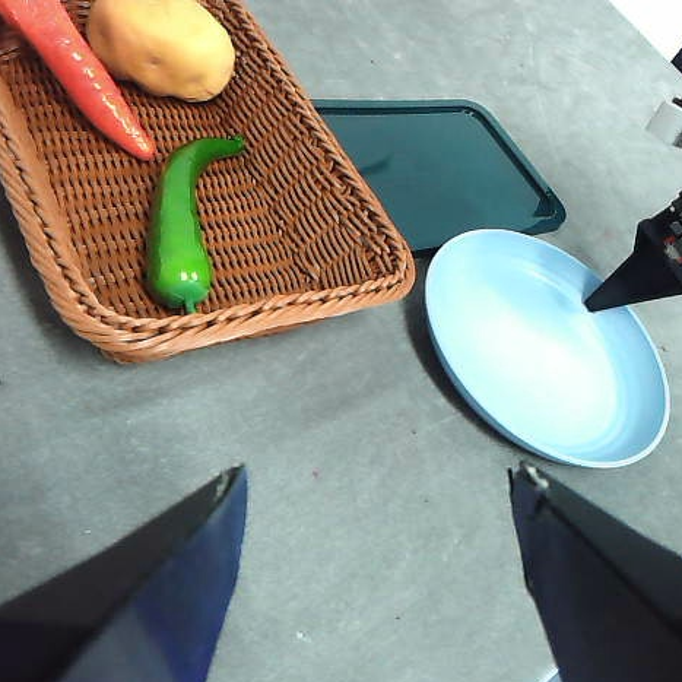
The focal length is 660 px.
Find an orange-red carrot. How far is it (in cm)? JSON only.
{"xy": [81, 66], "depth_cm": 37.7}
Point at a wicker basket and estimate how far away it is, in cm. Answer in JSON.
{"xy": [270, 313], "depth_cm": 31.6}
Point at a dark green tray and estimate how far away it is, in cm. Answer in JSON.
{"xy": [437, 162], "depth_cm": 56.7}
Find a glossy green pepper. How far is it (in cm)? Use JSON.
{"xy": [177, 219], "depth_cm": 35.4}
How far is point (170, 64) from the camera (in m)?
0.416
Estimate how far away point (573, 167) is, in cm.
67.5
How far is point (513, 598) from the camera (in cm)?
36.1
